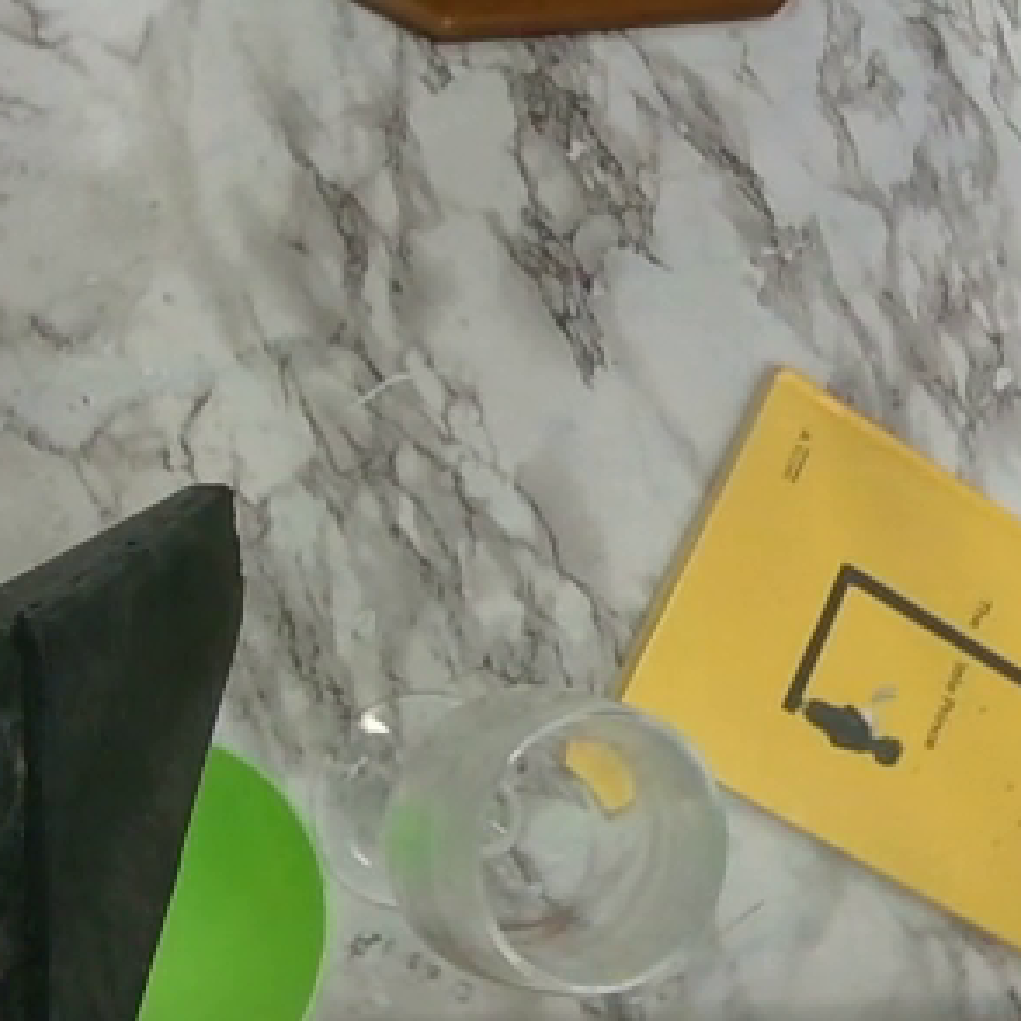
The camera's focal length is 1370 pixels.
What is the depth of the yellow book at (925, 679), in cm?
53.6
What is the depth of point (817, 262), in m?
0.56
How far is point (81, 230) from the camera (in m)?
0.45
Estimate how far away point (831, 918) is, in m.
0.49
